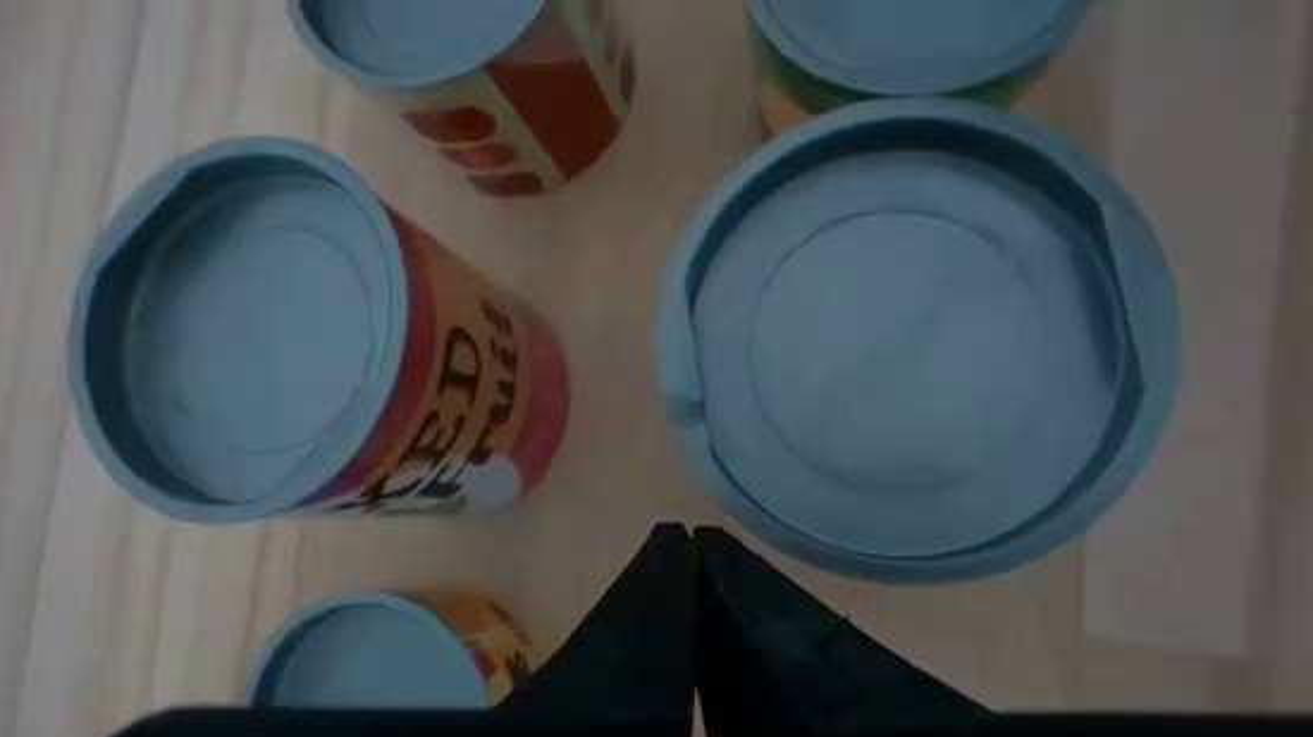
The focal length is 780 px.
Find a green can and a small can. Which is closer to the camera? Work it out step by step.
Green can: at (848, 51), depth ~ 13.4 cm
Small can: at (423, 647), depth ~ 16.5 cm
Comparison: 13.4 < 16.5
Closer: green can
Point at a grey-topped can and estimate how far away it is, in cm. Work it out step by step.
Position in the image: (922, 308)
Edges: (660, 341), (1178, 341)
Size in pixels = 1178 - 660 = 518 px
Real size ~ 6.3 cm
Depth = focal length * real size / size in pixels = 780 * 6.3 / 518 = 9.5 cm
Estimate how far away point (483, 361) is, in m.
0.149
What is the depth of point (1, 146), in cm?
30.5
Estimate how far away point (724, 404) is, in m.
0.106
